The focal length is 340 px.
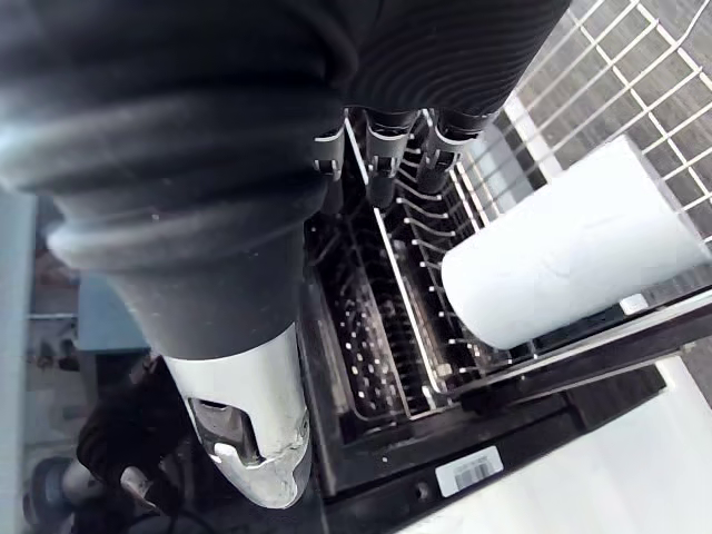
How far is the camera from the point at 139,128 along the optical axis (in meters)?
0.041

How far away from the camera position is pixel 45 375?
0.146 metres

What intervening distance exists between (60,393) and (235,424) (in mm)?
124

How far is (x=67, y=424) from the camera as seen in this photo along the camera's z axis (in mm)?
143

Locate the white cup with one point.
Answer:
[573,249]

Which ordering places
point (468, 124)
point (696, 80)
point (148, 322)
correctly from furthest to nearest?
point (696, 80) > point (468, 124) > point (148, 322)

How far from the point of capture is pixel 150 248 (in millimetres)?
49

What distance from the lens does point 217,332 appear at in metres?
0.061

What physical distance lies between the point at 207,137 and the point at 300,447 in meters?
0.078

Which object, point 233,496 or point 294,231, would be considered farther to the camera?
point 233,496

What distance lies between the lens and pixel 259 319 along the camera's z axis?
6.3 cm

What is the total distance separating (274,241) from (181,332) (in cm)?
2.4

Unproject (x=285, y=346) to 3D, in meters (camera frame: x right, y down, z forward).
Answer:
(-0.013, 0.014, 0.073)

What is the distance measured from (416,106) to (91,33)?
6.5 cm

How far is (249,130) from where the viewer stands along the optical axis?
4.5 cm

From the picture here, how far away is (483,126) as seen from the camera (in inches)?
4.73

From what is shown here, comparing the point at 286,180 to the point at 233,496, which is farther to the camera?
the point at 233,496

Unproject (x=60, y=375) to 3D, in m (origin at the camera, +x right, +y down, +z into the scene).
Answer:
(-0.127, 0.041, 0.149)
